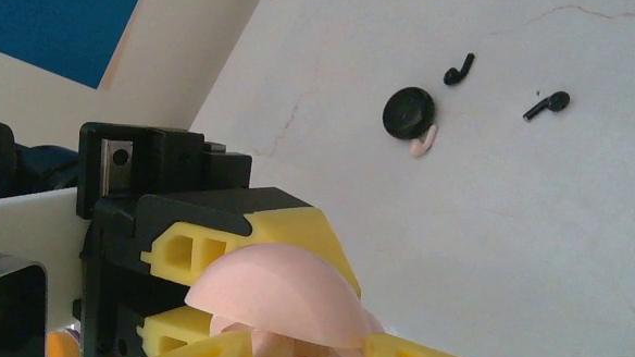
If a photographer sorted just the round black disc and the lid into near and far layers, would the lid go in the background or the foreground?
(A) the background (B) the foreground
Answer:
(B) the foreground
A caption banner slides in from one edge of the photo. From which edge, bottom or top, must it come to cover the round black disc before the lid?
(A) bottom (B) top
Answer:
(B) top
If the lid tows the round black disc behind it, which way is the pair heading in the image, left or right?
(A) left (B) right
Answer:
(A) left
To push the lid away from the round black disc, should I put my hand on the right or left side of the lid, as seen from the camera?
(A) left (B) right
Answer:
(B) right
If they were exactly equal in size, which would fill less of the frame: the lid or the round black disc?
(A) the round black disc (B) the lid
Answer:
(A) the round black disc
